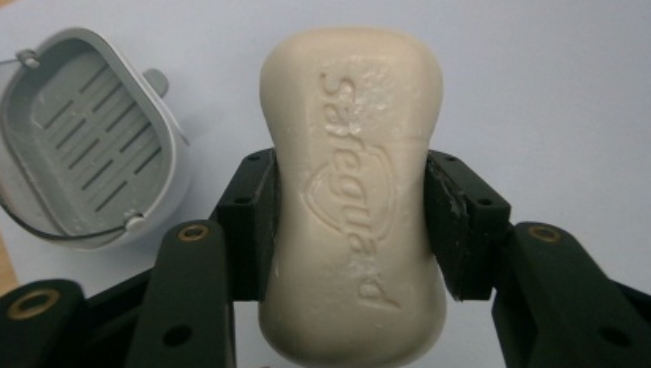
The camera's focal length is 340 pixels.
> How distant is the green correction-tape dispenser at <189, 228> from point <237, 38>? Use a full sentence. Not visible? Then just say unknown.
unknown
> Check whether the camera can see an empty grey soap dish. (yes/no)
Yes.
